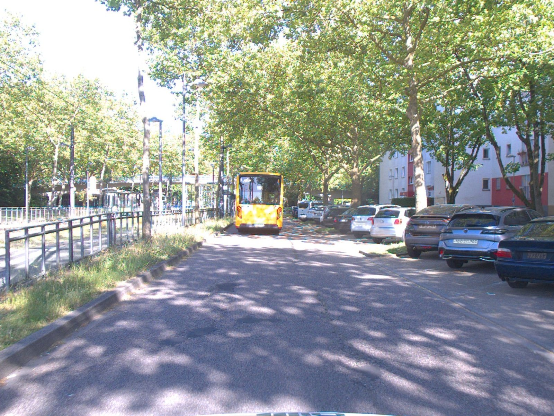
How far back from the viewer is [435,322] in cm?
754

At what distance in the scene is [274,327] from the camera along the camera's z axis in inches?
280

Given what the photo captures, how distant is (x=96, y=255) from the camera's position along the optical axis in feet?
43.2

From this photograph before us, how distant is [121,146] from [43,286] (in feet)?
162

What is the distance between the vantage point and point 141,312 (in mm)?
7907

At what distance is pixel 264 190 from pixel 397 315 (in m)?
21.7

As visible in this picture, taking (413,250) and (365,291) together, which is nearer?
(365,291)

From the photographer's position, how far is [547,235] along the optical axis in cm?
985

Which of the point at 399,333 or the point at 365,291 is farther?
the point at 365,291

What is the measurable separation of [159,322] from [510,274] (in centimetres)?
638

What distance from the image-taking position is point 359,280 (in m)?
11.7

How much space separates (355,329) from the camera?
7096 mm

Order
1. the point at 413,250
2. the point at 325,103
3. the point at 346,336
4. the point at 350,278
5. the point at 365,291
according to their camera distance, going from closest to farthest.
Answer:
the point at 346,336
the point at 365,291
the point at 350,278
the point at 413,250
the point at 325,103

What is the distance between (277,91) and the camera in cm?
3341

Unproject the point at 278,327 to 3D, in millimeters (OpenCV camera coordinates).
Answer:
(20, 1448, 7117)

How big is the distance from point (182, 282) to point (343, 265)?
5.27 m

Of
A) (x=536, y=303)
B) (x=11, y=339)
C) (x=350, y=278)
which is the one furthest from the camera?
(x=350, y=278)

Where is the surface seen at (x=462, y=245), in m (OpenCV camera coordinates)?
(4.34, 0.83, 13.17)

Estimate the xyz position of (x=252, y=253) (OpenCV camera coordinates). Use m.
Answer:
(-0.78, 1.38, 17.73)

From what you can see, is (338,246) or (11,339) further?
(338,246)

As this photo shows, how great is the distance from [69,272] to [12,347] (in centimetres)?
585

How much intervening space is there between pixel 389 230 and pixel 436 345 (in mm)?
16708

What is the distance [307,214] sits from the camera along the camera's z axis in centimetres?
5469
